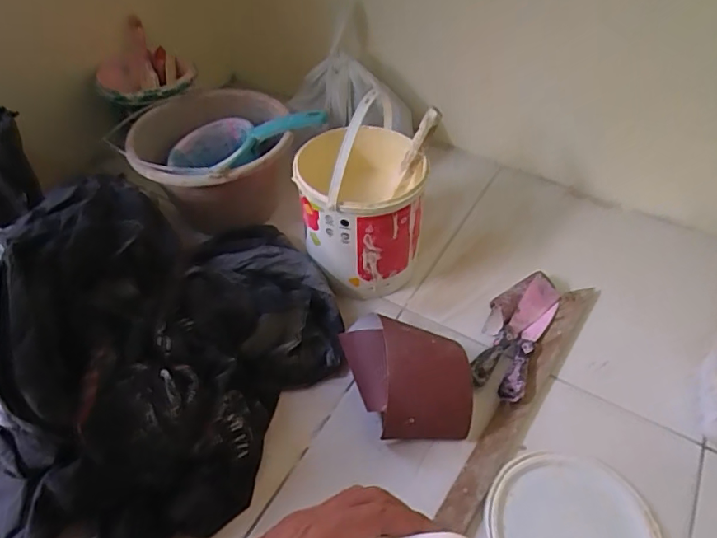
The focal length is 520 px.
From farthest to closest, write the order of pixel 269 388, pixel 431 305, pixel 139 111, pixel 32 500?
pixel 139 111 → pixel 431 305 → pixel 269 388 → pixel 32 500

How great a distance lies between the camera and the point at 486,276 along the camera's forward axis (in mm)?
814

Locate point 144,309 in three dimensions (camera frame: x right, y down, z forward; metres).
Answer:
(-0.231, 0.044, 0.572)

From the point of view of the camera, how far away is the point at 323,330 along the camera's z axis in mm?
718

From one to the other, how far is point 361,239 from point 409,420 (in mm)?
239

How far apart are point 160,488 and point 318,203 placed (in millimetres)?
367

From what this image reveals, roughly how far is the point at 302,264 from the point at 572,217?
1.620ft

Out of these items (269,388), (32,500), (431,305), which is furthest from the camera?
(431,305)

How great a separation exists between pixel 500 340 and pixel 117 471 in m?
0.479

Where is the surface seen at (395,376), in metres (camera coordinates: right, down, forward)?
(0.043, 0.122, 0.598)

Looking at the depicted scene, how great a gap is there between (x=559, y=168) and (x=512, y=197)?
0.335 feet

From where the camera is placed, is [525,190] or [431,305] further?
[525,190]

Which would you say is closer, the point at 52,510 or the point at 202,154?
the point at 52,510

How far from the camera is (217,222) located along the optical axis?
2.940 feet

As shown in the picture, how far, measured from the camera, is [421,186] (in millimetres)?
677

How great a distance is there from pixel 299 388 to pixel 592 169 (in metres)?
0.641

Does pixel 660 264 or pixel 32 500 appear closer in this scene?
pixel 32 500

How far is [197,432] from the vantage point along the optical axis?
0.543 meters

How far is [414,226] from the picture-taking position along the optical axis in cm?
71.3

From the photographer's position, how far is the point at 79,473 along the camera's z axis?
1.751 feet

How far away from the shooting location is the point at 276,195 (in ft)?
2.840

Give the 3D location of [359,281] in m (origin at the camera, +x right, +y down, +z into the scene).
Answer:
(0.002, 0.018, 0.749)

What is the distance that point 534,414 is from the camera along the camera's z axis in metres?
0.642
